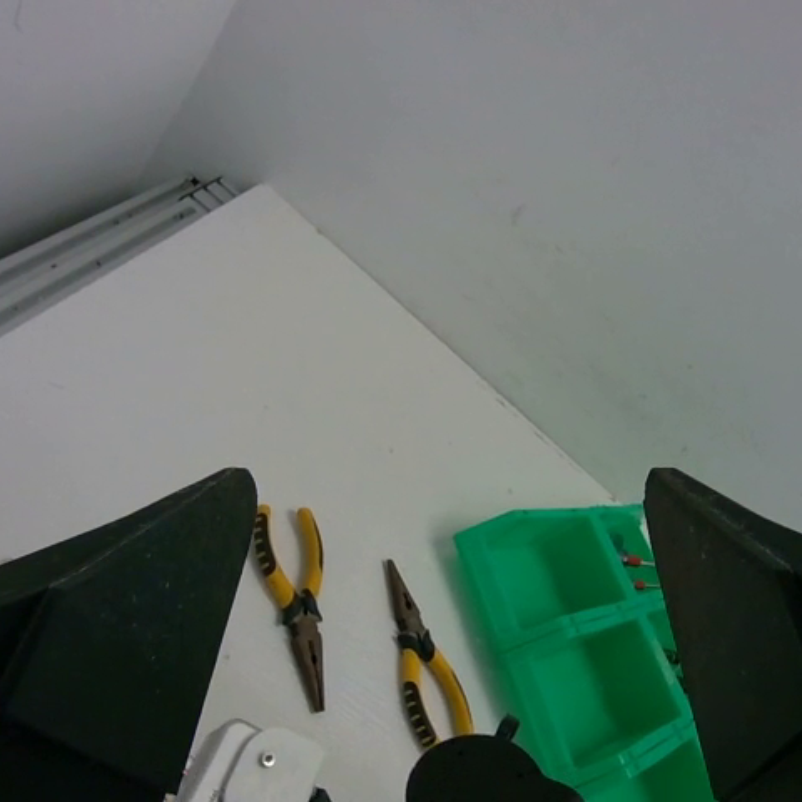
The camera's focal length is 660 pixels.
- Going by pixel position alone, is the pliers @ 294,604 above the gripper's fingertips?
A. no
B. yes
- A
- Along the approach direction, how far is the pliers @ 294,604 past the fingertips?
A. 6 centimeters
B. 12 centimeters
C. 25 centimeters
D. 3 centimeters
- B
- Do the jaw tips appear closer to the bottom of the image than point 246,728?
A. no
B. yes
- A
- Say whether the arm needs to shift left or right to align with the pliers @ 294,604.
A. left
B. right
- A
